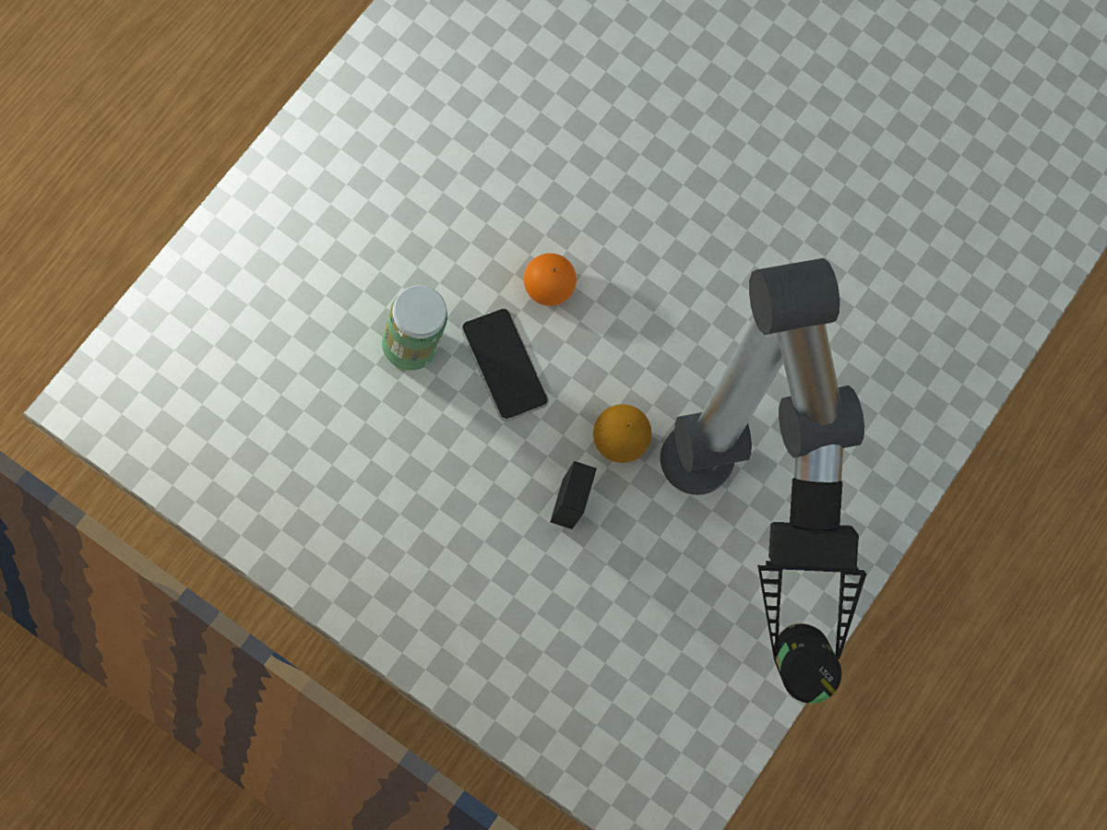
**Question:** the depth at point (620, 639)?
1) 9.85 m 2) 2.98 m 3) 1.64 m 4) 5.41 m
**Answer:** 2

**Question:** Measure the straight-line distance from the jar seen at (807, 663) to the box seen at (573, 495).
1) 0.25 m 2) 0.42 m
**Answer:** 2

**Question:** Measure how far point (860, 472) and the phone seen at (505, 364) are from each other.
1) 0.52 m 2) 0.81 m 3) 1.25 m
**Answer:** 1

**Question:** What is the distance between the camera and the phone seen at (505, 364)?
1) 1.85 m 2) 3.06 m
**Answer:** 2

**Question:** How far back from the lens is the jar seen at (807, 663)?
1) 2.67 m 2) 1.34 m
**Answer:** 1

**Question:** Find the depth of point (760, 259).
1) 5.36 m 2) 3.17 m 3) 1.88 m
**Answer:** 2

